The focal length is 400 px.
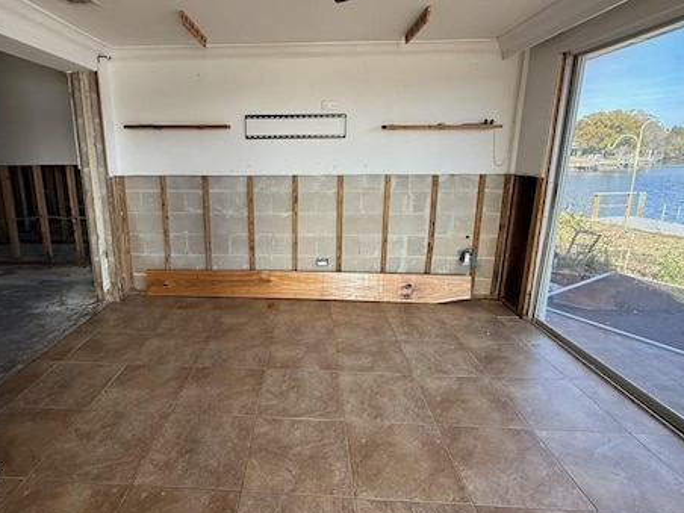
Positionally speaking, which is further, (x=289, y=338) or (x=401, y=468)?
(x=289, y=338)

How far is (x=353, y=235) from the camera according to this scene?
4477 mm

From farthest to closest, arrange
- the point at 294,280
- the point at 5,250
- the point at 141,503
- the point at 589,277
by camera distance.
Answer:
1. the point at 5,250
2. the point at 294,280
3. the point at 589,277
4. the point at 141,503

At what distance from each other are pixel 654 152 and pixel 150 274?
179 inches

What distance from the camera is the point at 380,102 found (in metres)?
4.19

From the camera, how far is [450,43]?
4.02m

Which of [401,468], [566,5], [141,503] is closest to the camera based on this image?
[141,503]

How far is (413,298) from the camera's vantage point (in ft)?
14.9

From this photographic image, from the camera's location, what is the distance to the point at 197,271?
4.36 meters

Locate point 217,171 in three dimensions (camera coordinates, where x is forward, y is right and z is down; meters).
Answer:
(4.19, -1.39, -0.93)

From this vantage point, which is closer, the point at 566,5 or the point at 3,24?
the point at 3,24

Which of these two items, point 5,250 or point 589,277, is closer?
point 589,277

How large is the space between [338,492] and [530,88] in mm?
3936

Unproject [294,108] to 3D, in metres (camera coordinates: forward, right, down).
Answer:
(4.12, -0.53, -1.57)

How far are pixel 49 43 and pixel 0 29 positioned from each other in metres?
0.55

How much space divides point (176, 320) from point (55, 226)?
4.25 m

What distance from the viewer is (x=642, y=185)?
3.10m

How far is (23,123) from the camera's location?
4.66 meters

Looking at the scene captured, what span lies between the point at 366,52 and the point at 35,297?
450cm

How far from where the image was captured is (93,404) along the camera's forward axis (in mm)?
2414

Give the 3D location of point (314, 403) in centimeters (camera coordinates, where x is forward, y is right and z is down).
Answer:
(264, -21, 95)

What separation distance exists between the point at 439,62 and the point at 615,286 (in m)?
2.55

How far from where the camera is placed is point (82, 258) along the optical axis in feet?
17.5
